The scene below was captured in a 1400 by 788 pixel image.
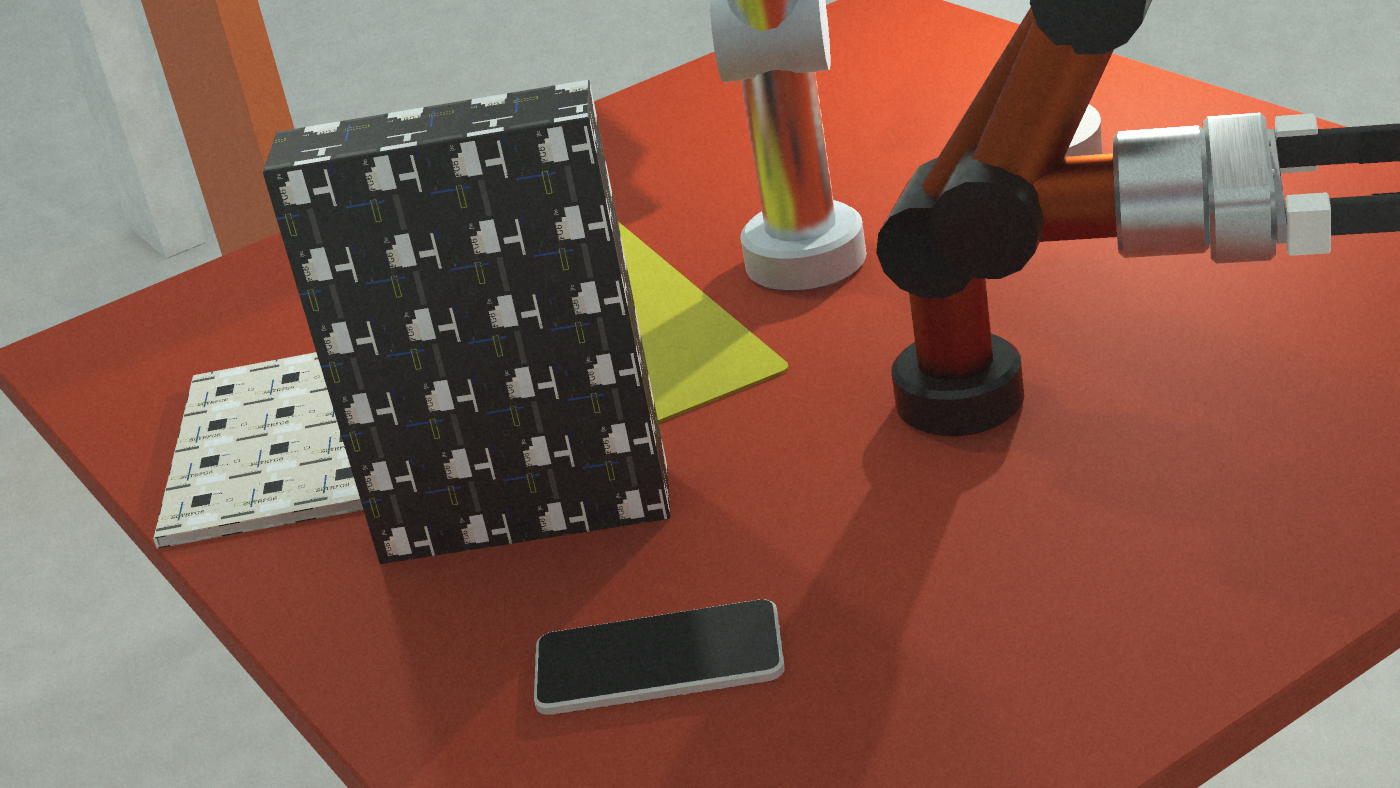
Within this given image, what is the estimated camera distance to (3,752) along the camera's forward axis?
103.51 inches

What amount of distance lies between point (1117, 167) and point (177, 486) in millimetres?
679

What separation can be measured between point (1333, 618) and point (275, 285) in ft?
3.028

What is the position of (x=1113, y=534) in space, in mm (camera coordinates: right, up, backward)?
(246, -84, -1204)

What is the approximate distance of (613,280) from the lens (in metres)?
1.201

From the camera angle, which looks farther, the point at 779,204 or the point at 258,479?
the point at 779,204

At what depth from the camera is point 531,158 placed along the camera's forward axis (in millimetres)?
1158

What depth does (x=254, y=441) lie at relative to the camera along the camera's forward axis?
1.441 meters

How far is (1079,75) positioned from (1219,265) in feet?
1.143

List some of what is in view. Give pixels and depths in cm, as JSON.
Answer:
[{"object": "phone", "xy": [658, 657], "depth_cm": 116.0}, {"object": "book", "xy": [256, 454], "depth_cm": 142.5}]

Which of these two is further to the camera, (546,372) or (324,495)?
(324,495)

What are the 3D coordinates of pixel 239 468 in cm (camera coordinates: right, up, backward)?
(-32.2, -5.2, -141.3)

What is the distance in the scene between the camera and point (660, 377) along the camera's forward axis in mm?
1440

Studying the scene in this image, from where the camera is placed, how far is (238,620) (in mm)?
1272

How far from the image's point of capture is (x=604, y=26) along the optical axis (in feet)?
14.888

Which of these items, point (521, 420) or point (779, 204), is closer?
point (521, 420)

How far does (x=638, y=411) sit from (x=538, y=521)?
10.3 centimetres

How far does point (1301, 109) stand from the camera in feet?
11.886
